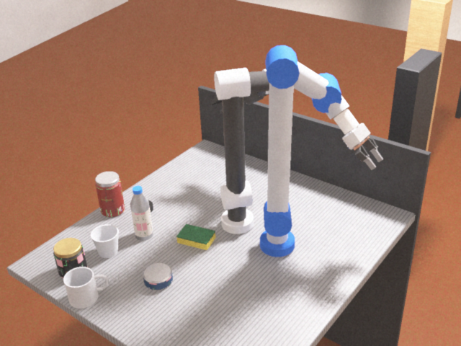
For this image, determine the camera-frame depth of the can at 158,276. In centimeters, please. about 167 centimeters
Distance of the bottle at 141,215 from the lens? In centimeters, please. about 181 centimeters
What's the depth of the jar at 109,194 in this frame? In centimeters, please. about 192 centimeters
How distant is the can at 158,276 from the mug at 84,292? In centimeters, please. about 21 centimeters
